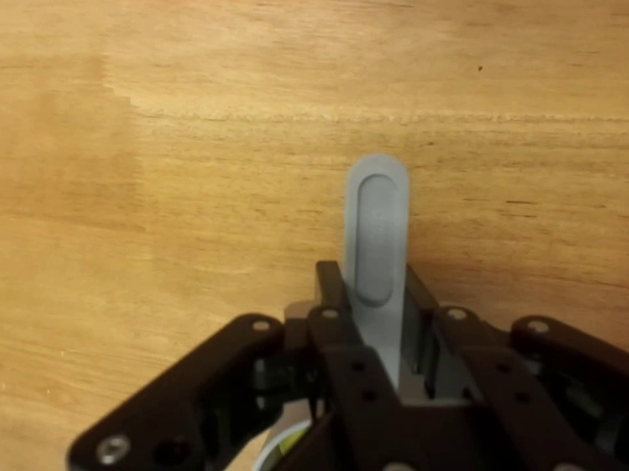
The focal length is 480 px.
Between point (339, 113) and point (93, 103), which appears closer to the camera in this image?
point (339, 113)

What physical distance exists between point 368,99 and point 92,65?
0.495 ft

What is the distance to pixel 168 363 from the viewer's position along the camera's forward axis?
295 millimetres

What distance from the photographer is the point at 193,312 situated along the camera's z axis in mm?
281

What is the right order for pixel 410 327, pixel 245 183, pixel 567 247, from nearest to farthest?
pixel 410 327
pixel 567 247
pixel 245 183

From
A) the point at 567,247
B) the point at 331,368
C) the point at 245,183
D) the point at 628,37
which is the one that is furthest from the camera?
the point at 245,183

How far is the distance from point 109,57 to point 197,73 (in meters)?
0.052

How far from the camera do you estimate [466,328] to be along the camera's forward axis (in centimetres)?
12.4

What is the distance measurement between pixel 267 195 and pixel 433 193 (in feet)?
0.272

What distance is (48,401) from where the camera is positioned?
12.86 inches

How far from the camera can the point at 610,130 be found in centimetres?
21.3

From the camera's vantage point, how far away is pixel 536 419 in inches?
3.31

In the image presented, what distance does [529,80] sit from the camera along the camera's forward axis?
0.701ft

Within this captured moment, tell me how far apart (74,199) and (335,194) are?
15.8 centimetres

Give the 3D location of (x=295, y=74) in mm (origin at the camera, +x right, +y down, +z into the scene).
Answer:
(-9, -78, 233)

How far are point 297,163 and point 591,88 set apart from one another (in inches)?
5.13

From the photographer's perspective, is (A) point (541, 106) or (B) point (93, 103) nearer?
(A) point (541, 106)

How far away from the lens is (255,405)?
12.1cm

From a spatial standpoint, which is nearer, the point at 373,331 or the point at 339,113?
the point at 373,331

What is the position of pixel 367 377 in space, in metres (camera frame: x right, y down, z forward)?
(0.010, 0.028, 0.095)

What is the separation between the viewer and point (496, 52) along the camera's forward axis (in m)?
0.213

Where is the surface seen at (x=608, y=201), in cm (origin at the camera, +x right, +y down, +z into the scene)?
(12.7, -1.5, 22.0)

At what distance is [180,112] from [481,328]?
0.624 feet
